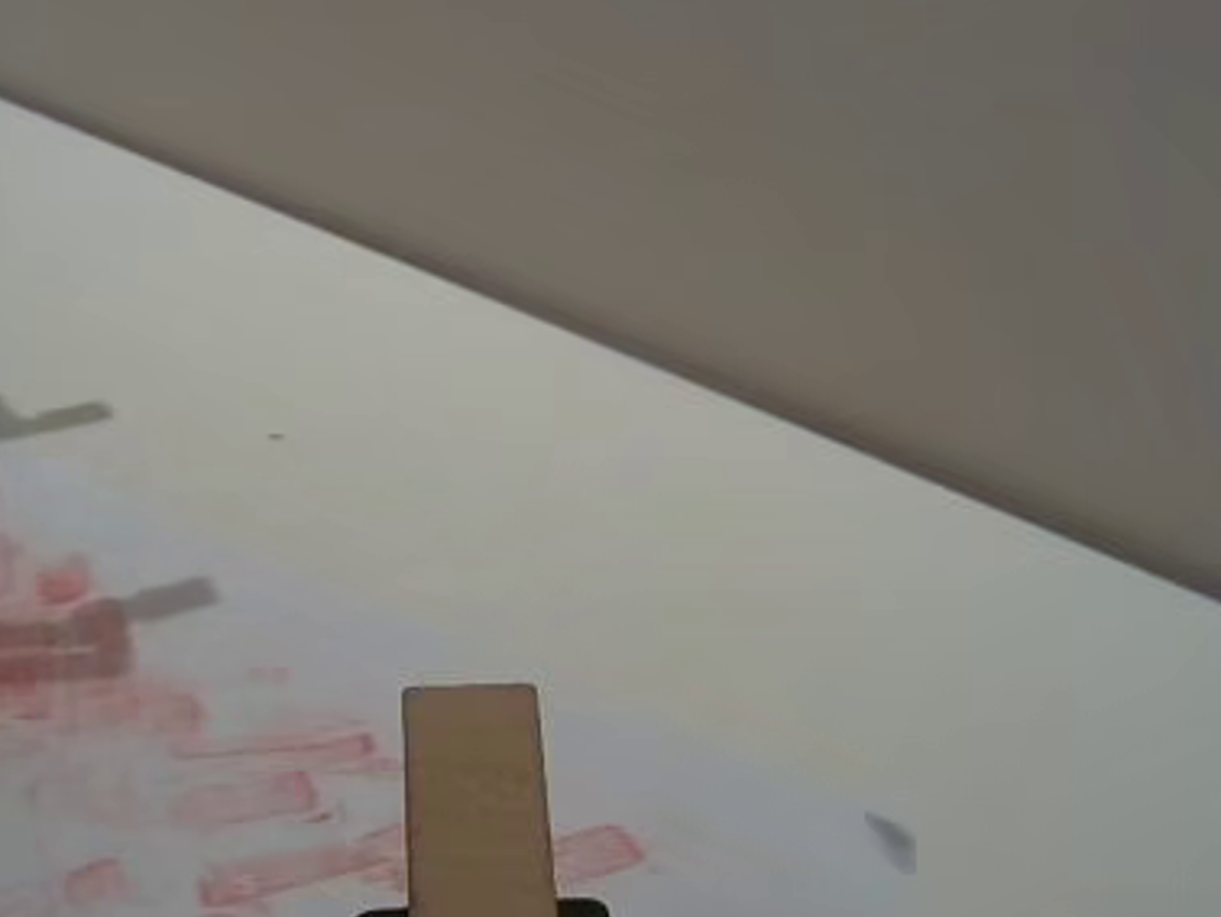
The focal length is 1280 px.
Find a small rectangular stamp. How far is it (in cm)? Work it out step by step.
Pixel: (477, 876)
Opposite edges: (410, 890), (555, 883)
Size in the image = sqrt((555 - 410)^2 + (890 - 883)^2) = 145 px
Real size: about 1.8 cm
Distance = focal length * real size / size in the image = 1280 * 1.8 / 145 = 15.9 cm
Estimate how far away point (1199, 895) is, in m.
0.291
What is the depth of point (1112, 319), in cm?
34.5
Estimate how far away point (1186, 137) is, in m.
0.311
